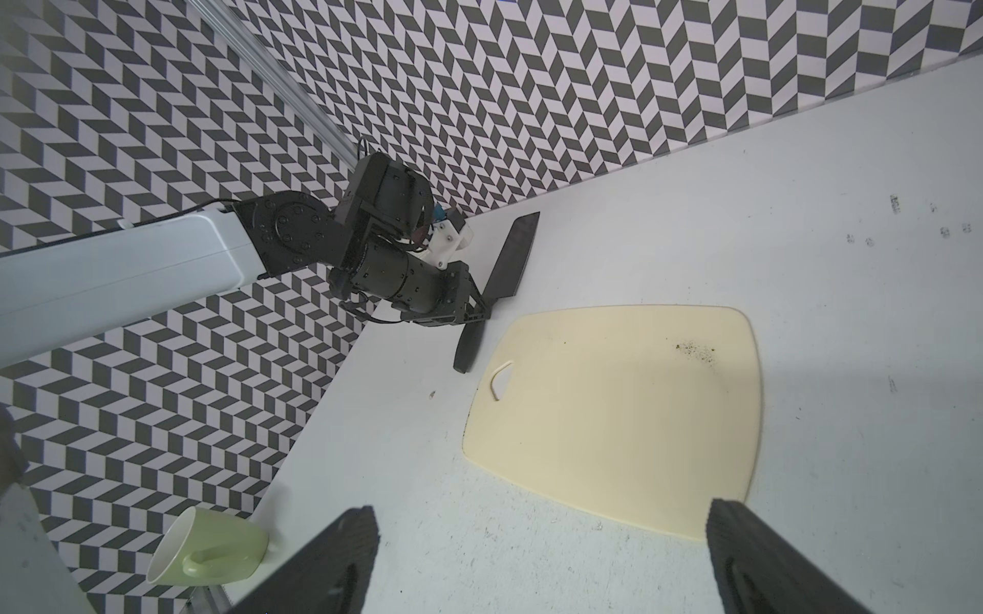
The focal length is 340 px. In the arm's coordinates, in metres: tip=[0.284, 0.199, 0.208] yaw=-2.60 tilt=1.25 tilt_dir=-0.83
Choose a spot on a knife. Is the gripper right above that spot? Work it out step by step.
Knife: at (510, 265)
Going straight down, the gripper lands at: (671, 590)
Gap right in the image ≈ -0.112 m
Gap up in the image ≈ 0.366 m
Image right, in the arm's axes = (cos(yaw), sin(yaw)) = (cos(-2.60), sin(-2.60)) = (-0.857, -0.516)
Image up, in the arm's axes = (-sin(yaw), cos(yaw)) = (0.516, -0.857)
Move = gap right * image right + gap up * image up = -0.112 * (-0.857, -0.516) + 0.366 * (0.516, -0.857) = (0.285, -0.256) m
Target = tip + move = (0.284, 0.199) + (0.285, -0.256) = (0.569, -0.057) m
Distance to move = sqrt(0.285^2 + (-0.256)^2) = 0.383 m
Lined up (within 0.02 m)? 0.383 >= 0.02, so no
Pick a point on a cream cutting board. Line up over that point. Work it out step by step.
Cream cutting board: at (622, 423)
Going straight down, the gripper lands at: (671, 590)
Gap right in the image ≈ -0.006 m
Gap up in the image ≈ 0.109 m
Image right, in the arm's axes = (cos(yaw), sin(yaw)) = (cos(-2.60), sin(-2.60)) = (-0.857, -0.516)
Image up, in the arm's axes = (-sin(yaw), cos(yaw)) = (0.516, -0.857)
Move = gap right * image right + gap up * image up = -0.006 * (-0.857, -0.516) + 0.109 * (0.516, -0.857) = (0.061, -0.090) m
Target = tip + move = (0.284, 0.199) + (0.061, -0.090) = (0.345, 0.109) m
Distance to move = sqrt(0.061^2 + (-0.090)^2) = 0.109 m
Lined up before moving (within 0.02 m)? 0.109 >= 0.02, so no
